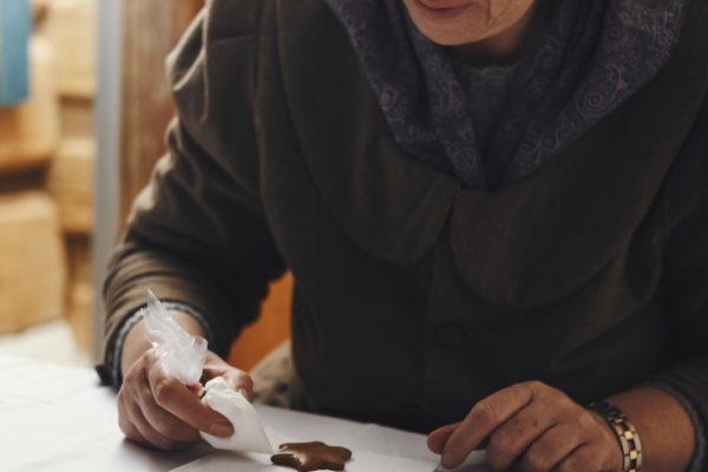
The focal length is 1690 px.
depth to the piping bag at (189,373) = 4.6 ft
